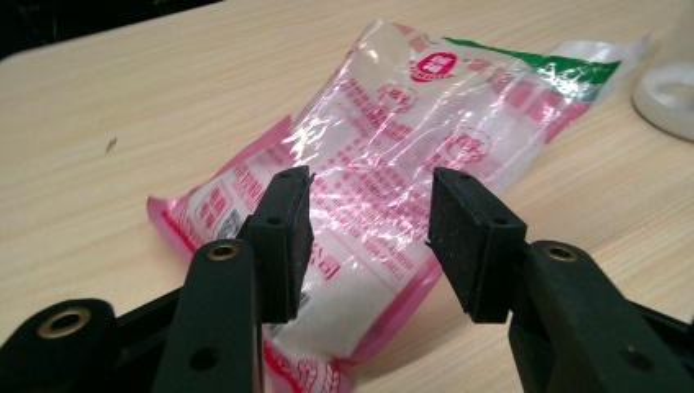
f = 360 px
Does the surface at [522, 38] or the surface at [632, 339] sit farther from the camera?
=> surface at [522, 38]
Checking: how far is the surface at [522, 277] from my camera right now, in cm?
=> 7.5
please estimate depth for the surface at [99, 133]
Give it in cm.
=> 28.1
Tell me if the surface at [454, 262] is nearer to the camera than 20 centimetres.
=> yes
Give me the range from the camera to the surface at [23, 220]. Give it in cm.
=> 22.9
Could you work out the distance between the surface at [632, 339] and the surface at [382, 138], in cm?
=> 12.4
